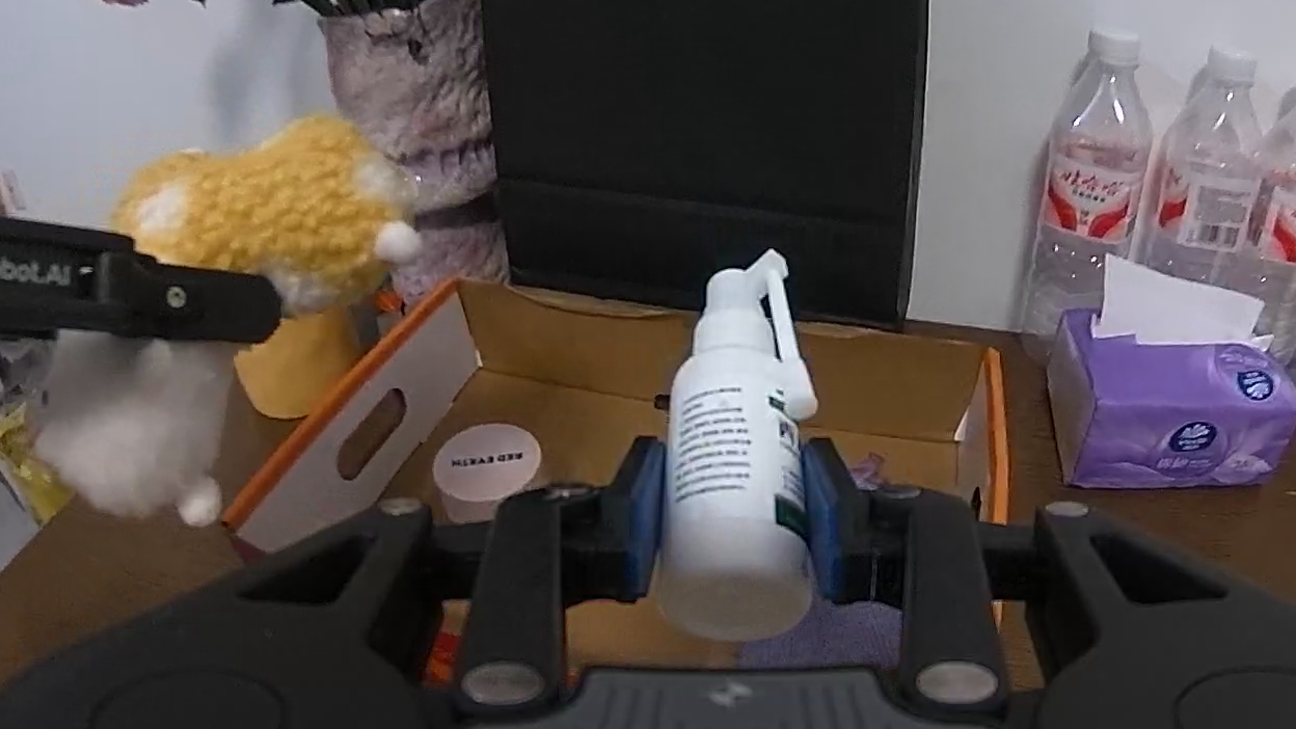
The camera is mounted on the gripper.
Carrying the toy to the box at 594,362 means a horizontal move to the right in the frame.
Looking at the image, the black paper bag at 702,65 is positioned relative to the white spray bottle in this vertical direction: up.
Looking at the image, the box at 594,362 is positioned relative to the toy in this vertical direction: down.
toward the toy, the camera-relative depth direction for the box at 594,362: closer
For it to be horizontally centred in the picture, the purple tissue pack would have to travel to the left.
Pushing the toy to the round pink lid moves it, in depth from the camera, farther
